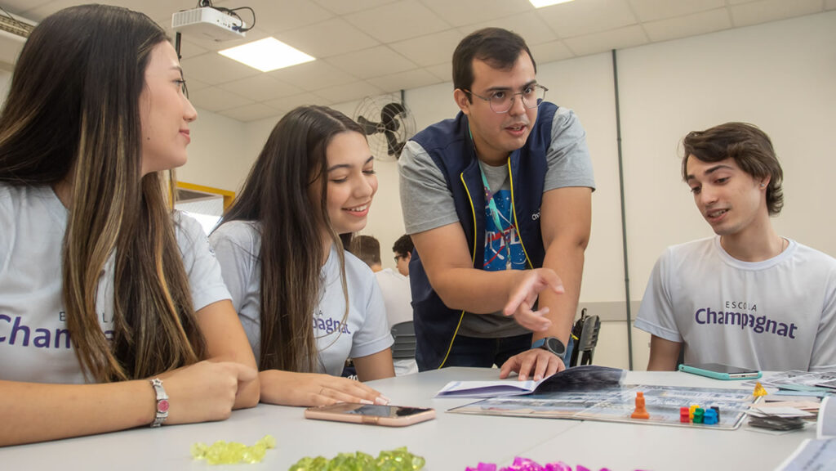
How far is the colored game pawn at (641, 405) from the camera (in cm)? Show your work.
Edges: (640, 391), (640, 419)
Actual span parallel to the image plane ≈ 3.5 cm
Span in pixels = 419 - 391 = 28 px
Focal length ≈ 660 px
Depth = focal length · actual span / span in pixels = 660 · 3.5 / 28 = 82.5 cm
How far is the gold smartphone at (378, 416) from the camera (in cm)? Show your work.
Edges: (306, 409), (432, 419)
Actual span parallel to the image plane ≈ 16.5 cm
Span in pixels = √((432 - 306)² + (419 - 409)²) = 126 px
Depth = focal length · actual span / span in pixels = 660 · 16.5 / 126 = 86.4 cm
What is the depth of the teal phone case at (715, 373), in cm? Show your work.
Edges: (678, 369), (762, 375)
Actual span parallel to the image plane ≈ 16.9 cm
Span in pixels = √((762 - 678)² + (375 - 369)²) = 84 px
Depth = focal length · actual span / span in pixels = 660 · 16.9 / 84 = 132.8 cm
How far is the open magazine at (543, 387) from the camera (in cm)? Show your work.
Edges: (441, 388), (625, 375)
Actual span parallel to the image plane ≈ 31.0 cm
Span in pixels = √((625 - 441)² + (388 - 375)²) = 184 px
Depth = focal length · actual span / span in pixels = 660 · 31.0 / 184 = 111.2 cm
